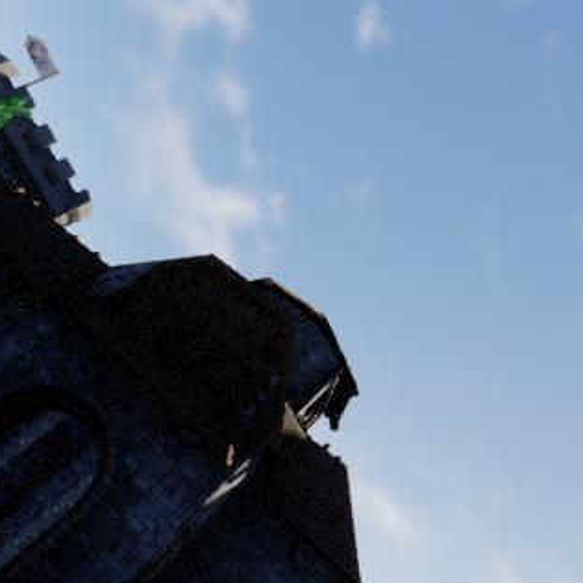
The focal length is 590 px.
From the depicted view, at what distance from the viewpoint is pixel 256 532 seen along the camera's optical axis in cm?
1456

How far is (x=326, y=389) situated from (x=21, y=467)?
10.9m

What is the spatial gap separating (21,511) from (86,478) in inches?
89.0

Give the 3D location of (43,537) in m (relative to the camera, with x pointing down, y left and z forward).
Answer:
(4.68, 4.76, 10.86)

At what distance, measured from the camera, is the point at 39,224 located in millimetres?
21286

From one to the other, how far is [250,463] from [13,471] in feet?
37.2

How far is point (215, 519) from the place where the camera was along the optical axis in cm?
1451

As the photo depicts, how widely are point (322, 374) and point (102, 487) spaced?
936cm

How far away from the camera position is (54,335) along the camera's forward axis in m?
13.7

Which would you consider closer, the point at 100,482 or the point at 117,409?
the point at 100,482

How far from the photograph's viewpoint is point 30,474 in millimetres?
19759

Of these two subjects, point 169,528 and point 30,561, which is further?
point 169,528

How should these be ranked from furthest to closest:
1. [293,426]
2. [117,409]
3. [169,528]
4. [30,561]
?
[293,426]
[117,409]
[169,528]
[30,561]

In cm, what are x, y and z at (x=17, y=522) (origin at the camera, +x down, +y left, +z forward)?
(749, 893, 1842)

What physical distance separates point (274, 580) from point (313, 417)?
784 cm

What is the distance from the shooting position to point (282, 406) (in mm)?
13512

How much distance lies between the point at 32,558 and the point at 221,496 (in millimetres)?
3922

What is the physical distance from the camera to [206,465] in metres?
12.3

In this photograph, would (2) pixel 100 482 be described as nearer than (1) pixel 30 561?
No

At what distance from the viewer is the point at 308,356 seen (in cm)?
1907

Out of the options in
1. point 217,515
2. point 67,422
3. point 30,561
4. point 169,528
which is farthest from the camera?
point 67,422

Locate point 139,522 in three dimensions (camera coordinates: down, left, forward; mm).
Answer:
(4499, 2996, 11274)

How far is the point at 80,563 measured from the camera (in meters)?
10.6
